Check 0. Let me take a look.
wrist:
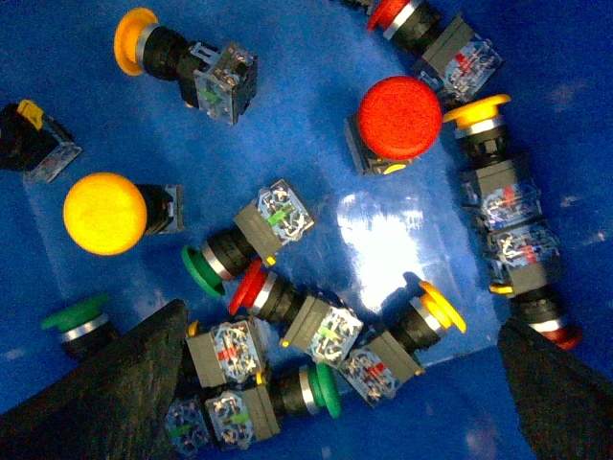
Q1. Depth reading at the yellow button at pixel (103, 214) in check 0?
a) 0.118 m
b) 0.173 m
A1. b

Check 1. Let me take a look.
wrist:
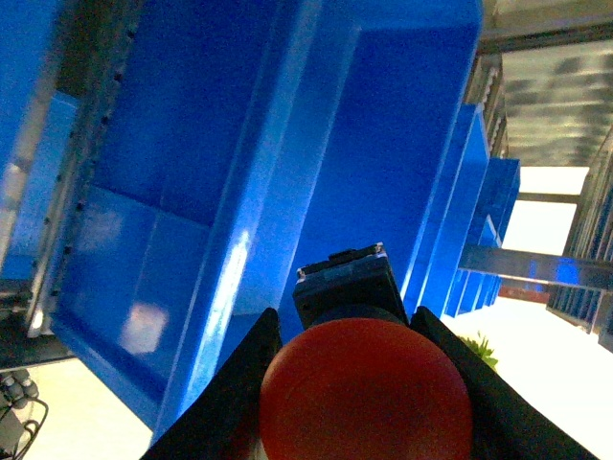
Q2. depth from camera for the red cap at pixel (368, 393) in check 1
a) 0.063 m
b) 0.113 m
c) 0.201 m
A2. a

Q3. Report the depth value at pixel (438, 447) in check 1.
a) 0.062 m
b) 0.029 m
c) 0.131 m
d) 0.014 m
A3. a

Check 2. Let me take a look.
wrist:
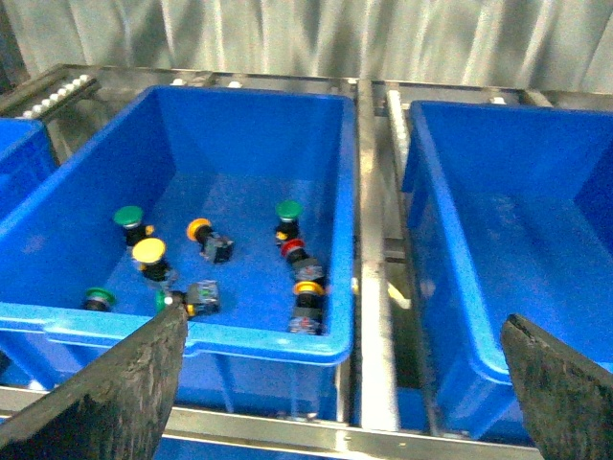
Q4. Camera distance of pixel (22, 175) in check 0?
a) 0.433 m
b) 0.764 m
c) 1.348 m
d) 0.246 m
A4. d

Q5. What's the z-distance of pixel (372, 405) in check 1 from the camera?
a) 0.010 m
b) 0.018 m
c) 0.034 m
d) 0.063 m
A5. d

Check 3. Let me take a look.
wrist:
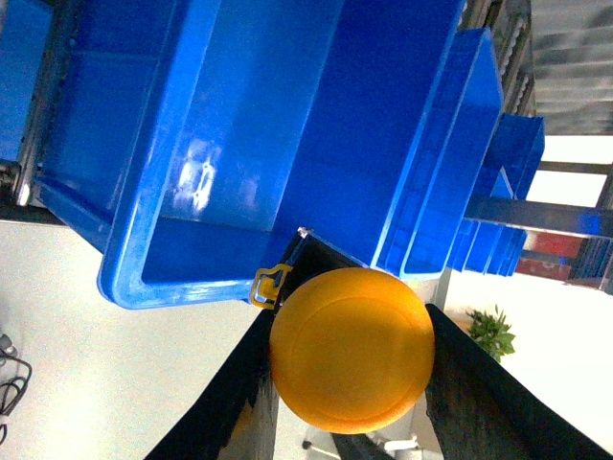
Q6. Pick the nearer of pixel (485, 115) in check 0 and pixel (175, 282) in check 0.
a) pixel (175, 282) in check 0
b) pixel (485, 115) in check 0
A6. b

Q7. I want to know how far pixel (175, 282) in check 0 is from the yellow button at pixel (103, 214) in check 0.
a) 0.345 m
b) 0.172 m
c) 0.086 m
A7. c

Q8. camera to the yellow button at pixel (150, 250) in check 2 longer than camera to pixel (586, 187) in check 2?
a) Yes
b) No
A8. b

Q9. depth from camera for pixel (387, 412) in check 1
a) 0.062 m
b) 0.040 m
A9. a

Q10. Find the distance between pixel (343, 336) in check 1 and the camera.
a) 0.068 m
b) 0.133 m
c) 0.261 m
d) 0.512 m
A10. a

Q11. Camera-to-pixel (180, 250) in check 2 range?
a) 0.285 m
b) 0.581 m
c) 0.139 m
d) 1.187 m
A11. b

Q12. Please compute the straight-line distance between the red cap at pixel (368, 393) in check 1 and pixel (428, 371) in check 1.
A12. 0.011 m.

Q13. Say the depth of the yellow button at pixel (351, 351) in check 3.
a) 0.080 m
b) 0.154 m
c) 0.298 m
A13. a

